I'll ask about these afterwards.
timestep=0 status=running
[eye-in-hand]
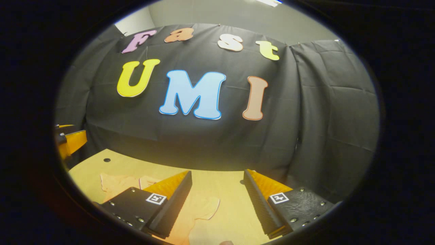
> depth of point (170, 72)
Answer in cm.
54.7
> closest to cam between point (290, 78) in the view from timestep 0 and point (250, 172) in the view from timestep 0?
point (250, 172) in the view from timestep 0
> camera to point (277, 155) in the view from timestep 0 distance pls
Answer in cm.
62.7
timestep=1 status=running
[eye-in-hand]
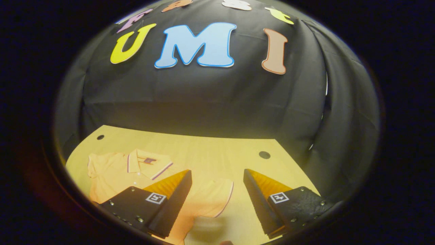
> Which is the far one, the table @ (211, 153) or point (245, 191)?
table @ (211, 153)
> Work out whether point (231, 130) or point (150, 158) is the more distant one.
point (231, 130)
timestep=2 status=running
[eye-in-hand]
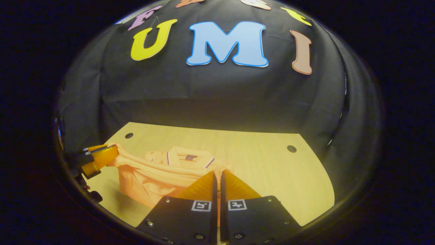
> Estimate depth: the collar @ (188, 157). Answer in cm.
36.4
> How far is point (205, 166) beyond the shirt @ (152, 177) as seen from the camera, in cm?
15.6
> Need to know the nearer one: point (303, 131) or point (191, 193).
point (191, 193)
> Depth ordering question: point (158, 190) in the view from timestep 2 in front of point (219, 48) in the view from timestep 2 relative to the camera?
Yes.
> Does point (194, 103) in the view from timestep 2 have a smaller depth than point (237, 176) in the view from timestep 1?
No.
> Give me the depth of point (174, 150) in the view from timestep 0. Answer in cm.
56.8
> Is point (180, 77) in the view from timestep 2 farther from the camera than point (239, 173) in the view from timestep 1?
Yes.
